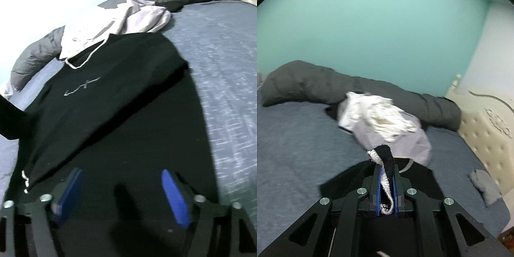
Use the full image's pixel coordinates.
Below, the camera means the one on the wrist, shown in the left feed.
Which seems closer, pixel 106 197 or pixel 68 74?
pixel 106 197

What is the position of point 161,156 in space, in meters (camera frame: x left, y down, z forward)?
(-0.035, 0.030, 0.142)

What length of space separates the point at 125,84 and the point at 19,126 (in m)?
0.309

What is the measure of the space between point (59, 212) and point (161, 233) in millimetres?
94

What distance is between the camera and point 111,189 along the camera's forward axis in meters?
0.146

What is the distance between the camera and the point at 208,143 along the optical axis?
0.131 m

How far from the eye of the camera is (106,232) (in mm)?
117

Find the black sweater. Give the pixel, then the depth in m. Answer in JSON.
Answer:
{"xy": [113, 96], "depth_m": 0.220}

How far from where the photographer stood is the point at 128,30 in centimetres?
38.0

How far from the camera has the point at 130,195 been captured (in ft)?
0.439

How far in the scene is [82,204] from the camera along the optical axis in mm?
148

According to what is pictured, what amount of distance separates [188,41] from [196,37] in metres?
0.032

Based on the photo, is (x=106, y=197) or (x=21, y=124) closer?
(x=106, y=197)

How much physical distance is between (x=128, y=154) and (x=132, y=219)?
2.92 inches

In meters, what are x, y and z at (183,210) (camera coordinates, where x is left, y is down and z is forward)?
(-0.033, 0.048, 0.068)

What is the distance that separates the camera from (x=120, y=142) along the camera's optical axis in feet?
0.577

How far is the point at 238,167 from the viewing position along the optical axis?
4.00 inches

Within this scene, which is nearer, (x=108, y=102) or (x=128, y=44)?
(x=108, y=102)
